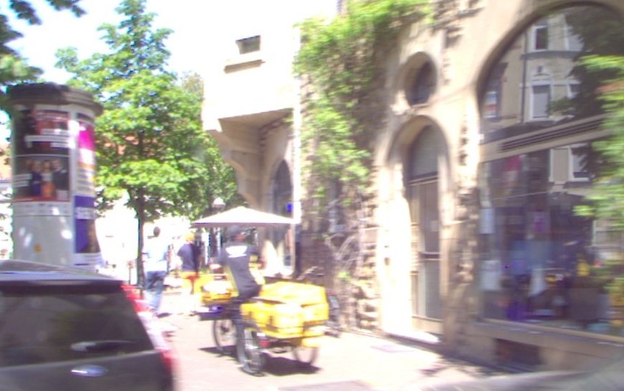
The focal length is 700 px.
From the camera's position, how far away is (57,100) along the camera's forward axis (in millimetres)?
11951

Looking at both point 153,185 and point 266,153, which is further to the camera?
point 153,185

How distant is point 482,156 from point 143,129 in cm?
1740

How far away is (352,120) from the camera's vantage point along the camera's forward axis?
12.4 meters

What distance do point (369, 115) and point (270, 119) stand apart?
502 centimetres

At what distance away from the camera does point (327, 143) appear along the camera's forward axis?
12.7 m

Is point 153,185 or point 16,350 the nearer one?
point 16,350

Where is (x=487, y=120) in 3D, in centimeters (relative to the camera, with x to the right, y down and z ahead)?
(230, -94, 912)

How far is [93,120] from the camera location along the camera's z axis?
41.2ft

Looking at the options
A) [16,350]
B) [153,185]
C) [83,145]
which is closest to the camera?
[16,350]

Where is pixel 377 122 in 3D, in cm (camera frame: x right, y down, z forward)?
(109, -113, 1151)

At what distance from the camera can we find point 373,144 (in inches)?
454

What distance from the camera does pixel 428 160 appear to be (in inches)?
412

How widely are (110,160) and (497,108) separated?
16.5 m

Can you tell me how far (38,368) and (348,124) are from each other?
8.75 m

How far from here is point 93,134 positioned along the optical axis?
12.5 metres

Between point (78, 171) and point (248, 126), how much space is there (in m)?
5.66

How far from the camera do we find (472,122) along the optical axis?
29.4 ft

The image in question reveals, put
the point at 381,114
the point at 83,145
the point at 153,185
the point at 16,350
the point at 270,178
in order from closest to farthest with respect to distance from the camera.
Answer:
the point at 16,350
the point at 381,114
the point at 83,145
the point at 270,178
the point at 153,185

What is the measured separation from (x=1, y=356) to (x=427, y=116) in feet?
25.0

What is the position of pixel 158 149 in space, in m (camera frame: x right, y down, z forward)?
(-5.68, -1.60, 27.00)

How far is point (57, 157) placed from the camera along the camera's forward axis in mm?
11977

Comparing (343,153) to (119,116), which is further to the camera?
(119,116)
